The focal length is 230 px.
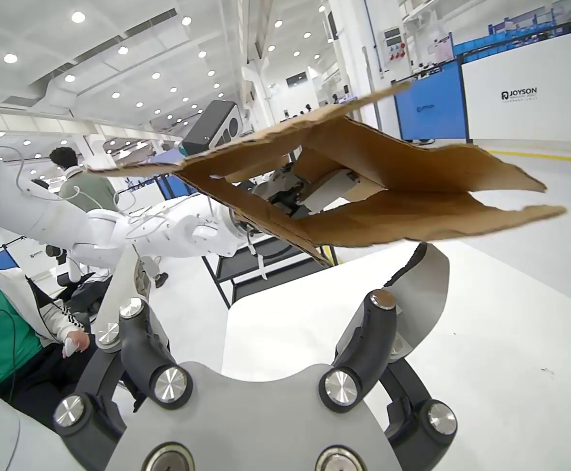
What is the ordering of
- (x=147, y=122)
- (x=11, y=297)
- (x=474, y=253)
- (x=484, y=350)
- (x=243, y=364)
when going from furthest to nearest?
1. (x=147, y=122)
2. (x=11, y=297)
3. (x=474, y=253)
4. (x=243, y=364)
5. (x=484, y=350)

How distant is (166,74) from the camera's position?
4.884 meters

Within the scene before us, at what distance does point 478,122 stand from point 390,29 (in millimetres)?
1813

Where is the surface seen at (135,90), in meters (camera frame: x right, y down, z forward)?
(-3.484, -3.316, 4.806)

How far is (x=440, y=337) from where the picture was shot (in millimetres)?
383

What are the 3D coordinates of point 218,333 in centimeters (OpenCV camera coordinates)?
(-46.1, 64.0, 145.2)

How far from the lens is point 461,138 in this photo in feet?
10.042

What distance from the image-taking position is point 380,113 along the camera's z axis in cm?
374.0

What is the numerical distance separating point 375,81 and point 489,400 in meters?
4.136

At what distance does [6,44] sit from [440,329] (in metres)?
5.489

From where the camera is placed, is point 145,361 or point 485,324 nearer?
point 145,361

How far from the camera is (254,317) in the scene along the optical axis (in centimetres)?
55.7

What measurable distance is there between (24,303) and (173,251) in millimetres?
781

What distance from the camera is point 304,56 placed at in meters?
5.369

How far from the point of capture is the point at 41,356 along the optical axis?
689 mm

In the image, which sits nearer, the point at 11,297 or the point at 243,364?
the point at 243,364

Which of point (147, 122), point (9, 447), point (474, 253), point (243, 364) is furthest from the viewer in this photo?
point (147, 122)

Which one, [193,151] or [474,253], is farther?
[474,253]

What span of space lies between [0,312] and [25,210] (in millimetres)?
644

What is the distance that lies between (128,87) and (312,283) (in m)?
6.531

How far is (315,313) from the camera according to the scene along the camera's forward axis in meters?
0.507

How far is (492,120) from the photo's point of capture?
263.4 centimetres

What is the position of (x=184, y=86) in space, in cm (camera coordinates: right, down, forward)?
(-243.4, -348.9, 509.3)
